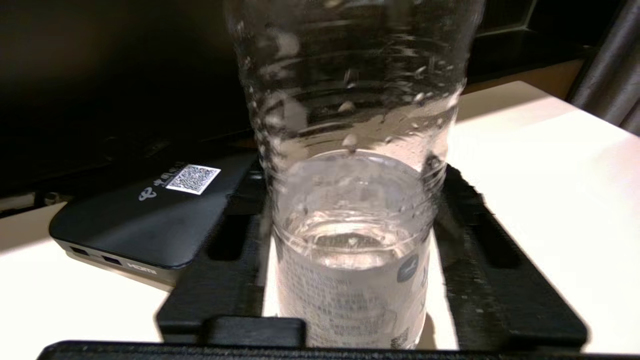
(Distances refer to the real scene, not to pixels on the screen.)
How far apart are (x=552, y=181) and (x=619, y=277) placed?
7.6 cm

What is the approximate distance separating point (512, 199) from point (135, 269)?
0.236m

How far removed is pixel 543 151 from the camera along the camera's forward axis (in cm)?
25.4

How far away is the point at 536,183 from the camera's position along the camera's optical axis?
22.6 centimetres

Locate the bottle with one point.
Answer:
(350, 234)

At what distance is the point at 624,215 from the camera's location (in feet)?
0.668

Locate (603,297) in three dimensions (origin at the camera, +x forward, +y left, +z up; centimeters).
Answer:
(16.2, -14.6, -6.1)

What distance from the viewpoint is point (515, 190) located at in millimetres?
221

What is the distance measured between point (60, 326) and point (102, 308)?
0.73 inches

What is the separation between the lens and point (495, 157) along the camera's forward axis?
0.811 feet

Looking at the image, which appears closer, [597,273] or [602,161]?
[597,273]

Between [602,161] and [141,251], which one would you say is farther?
[602,161]

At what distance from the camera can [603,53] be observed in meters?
0.527

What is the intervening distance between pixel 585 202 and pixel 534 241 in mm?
60

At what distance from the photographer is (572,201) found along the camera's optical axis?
213 millimetres

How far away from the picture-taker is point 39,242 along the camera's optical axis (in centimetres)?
19.2

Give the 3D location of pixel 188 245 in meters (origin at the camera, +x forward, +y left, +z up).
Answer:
(0.172, 0.072, -0.036)
